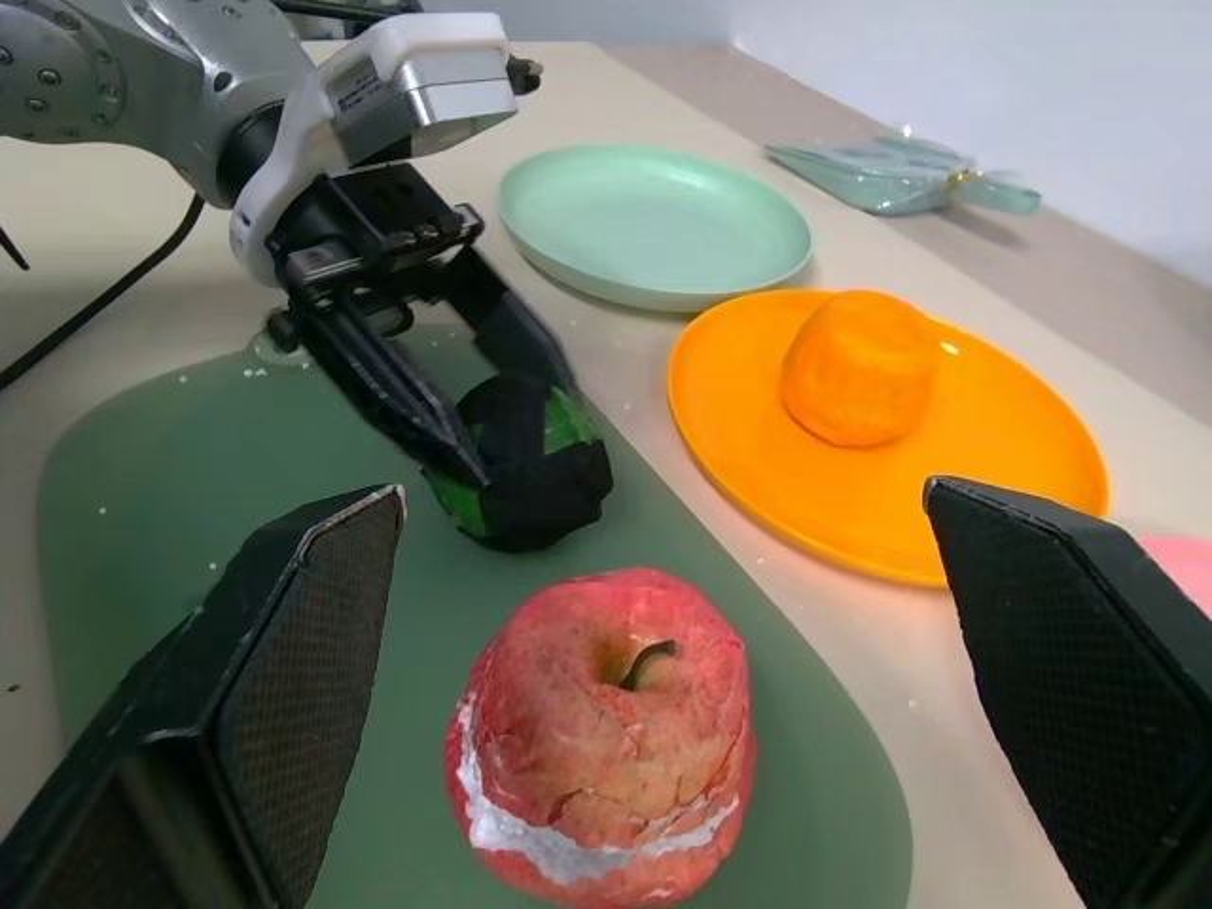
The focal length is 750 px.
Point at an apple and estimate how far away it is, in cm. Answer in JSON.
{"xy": [599, 739], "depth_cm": 15.3}
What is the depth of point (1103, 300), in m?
0.494
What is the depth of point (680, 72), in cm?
75.6
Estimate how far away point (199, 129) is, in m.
0.242
